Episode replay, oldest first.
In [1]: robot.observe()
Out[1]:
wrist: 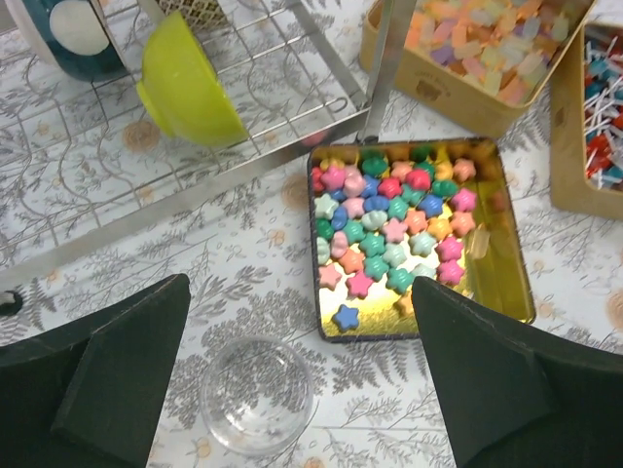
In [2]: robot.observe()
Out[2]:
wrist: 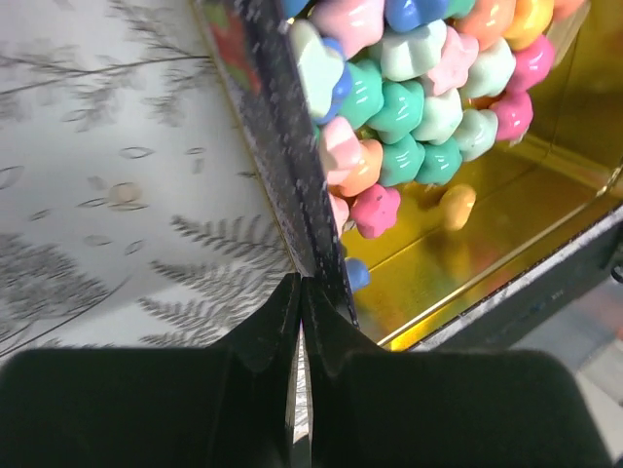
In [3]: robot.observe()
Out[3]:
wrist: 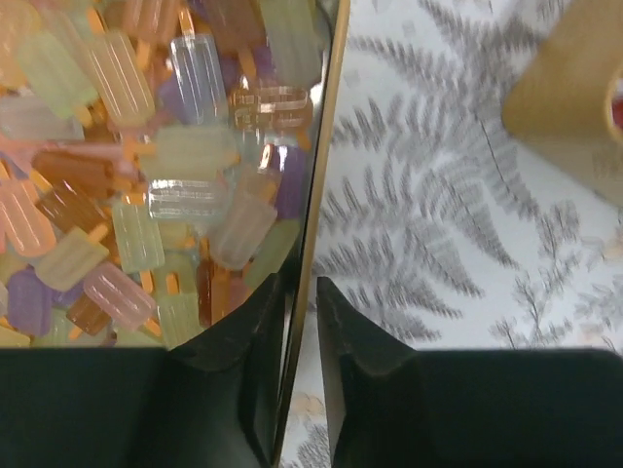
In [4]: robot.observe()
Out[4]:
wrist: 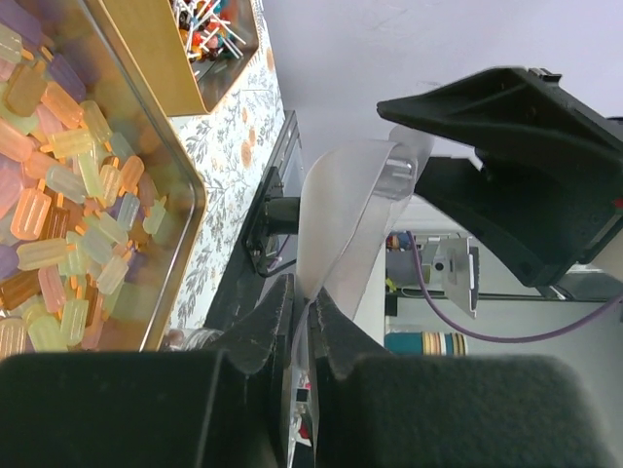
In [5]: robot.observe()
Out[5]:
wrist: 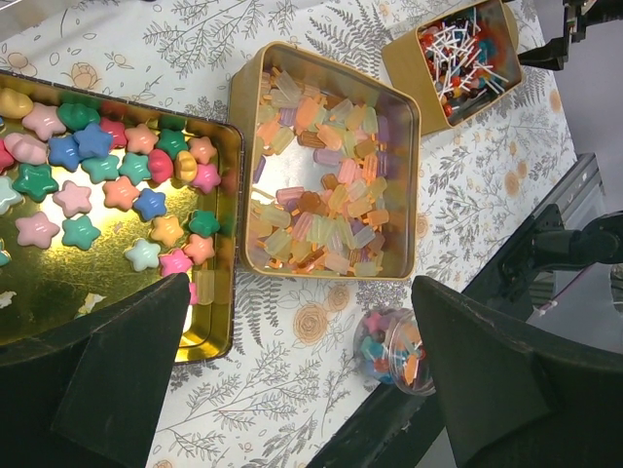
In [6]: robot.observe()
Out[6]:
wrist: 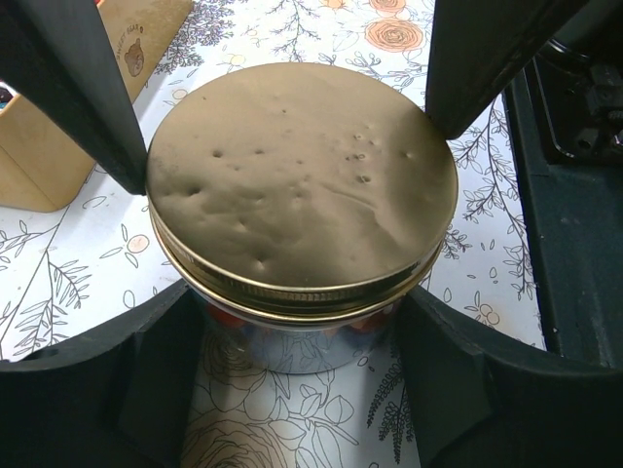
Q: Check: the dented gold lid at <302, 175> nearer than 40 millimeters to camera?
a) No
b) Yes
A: a)
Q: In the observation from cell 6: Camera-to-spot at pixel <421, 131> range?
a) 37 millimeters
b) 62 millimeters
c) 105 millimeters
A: c)
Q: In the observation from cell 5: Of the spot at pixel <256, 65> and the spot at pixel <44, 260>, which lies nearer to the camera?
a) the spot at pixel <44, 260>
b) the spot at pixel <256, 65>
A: a)
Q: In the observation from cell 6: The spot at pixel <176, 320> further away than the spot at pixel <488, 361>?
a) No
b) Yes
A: b)
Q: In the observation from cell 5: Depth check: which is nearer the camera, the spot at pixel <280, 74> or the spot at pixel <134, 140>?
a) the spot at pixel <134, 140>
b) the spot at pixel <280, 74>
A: a)
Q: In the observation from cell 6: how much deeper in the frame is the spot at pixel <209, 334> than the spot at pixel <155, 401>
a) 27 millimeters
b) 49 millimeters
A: b)
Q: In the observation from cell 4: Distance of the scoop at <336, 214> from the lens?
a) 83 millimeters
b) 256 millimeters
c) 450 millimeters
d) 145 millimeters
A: d)
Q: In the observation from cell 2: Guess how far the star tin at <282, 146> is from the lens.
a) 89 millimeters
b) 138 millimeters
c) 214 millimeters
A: a)
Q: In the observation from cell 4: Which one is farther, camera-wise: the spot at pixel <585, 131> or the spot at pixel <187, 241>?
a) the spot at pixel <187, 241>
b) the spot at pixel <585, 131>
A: a)
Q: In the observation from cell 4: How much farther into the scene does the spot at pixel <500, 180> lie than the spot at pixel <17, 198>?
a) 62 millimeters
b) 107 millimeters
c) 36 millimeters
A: c)
